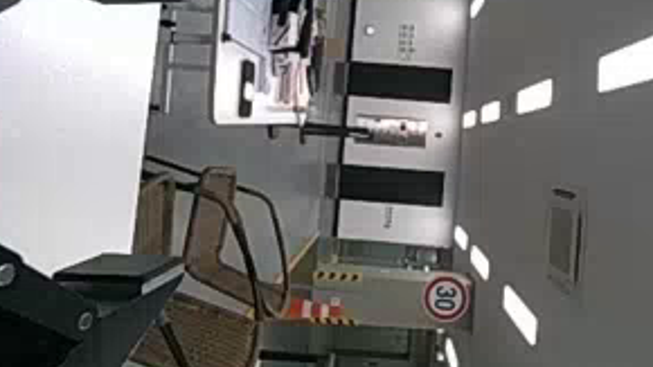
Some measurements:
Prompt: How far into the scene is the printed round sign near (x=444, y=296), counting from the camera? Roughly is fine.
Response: 477 cm

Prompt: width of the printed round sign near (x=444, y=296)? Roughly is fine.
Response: 42 cm

